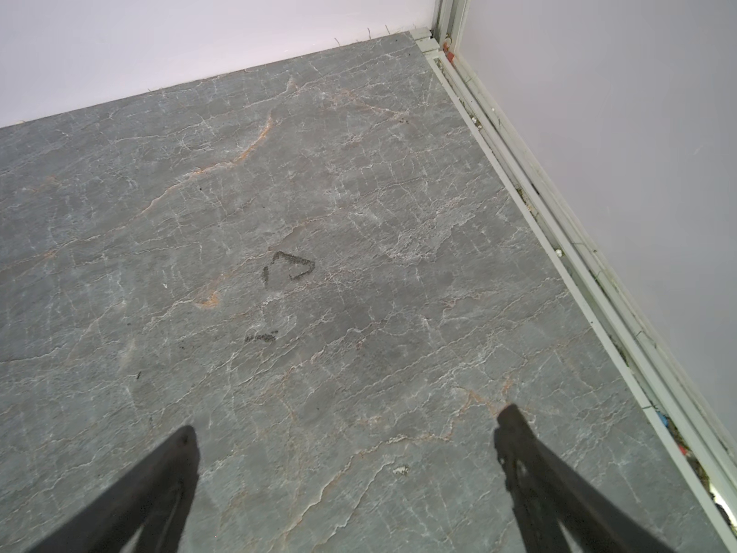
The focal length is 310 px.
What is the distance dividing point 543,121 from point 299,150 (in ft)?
0.917

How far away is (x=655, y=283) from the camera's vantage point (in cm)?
29.4

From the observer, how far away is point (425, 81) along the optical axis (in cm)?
38.4

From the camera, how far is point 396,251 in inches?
11.51

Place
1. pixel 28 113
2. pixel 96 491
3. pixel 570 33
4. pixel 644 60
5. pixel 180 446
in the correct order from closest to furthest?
pixel 180 446, pixel 96 491, pixel 644 60, pixel 570 33, pixel 28 113

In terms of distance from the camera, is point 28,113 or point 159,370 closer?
point 159,370

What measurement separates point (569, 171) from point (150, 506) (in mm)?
417

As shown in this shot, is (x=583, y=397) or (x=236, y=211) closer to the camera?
(x=583, y=397)

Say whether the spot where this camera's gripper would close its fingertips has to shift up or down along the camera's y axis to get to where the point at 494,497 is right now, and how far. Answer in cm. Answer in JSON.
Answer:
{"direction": "down", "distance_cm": 9.2}

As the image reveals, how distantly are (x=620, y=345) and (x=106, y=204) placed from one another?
51.4 centimetres

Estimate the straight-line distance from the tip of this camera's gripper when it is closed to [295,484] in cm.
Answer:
16.0

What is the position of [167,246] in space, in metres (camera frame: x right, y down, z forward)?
(-0.198, -0.028, 0.293)

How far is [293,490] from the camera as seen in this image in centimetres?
21.9

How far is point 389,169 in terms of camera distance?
1.084 feet

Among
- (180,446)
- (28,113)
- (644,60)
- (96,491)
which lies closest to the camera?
(180,446)

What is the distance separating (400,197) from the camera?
0.316m

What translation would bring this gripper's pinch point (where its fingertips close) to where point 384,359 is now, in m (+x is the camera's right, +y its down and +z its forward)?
(0.019, 0.015, 0.159)

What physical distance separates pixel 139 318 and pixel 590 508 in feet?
1.044

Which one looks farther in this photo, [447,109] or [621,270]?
[447,109]

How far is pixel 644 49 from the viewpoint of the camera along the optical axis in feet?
0.821

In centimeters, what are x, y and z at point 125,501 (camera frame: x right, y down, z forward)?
(-5.0, 4.3, 6.3)

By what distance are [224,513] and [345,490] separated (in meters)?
0.084

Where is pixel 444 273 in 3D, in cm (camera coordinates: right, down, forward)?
(6.7, -0.3, 28.3)

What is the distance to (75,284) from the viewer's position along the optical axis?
27.7 cm

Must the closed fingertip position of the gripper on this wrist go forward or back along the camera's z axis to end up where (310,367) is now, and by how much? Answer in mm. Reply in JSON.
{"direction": "forward", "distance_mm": 155}

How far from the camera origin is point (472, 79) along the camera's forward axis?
1.418 ft

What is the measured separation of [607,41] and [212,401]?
0.434 meters
